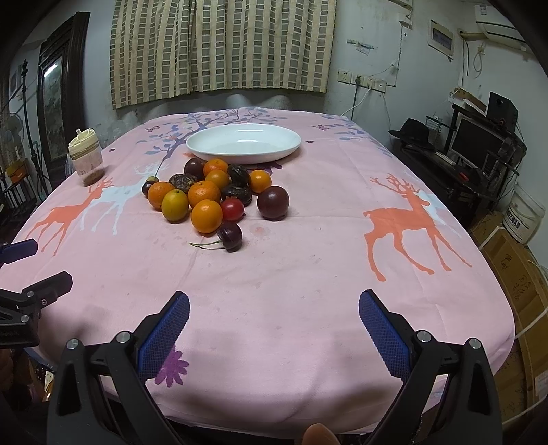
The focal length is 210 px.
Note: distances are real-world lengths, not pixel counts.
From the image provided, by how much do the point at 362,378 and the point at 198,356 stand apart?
124mm

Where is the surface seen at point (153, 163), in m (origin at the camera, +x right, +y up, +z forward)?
(-0.274, 0.157, 0.398)

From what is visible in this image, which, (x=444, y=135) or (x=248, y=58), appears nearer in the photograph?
(x=248, y=58)

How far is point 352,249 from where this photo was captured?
0.23 metres

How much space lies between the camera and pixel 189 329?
147mm

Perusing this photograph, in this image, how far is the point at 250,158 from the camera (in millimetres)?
351

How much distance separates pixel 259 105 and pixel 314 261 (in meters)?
1.25

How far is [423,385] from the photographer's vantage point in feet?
0.12

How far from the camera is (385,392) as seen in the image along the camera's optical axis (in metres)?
0.11

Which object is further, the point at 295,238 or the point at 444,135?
the point at 444,135

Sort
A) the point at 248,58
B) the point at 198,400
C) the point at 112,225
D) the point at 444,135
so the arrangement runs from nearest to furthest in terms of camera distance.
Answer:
the point at 198,400
the point at 112,225
the point at 248,58
the point at 444,135

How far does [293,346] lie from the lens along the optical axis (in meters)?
0.14

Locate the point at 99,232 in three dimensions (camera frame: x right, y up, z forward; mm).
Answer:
(-258, 1, 230)

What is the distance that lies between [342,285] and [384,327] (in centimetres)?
11.6

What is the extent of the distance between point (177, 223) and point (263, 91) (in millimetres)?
1189

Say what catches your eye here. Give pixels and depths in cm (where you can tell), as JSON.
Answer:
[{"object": "lidded plastic jar", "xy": [86, 157]}, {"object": "lone cherry", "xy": [231, 236], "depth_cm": 21.3}, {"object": "monitor", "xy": [476, 144]}, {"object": "white oval plate", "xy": [243, 143], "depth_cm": 48.2}, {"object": "checked curtain", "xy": [223, 48]}]

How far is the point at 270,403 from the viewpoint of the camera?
108 mm

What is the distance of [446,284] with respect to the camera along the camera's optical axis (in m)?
0.19
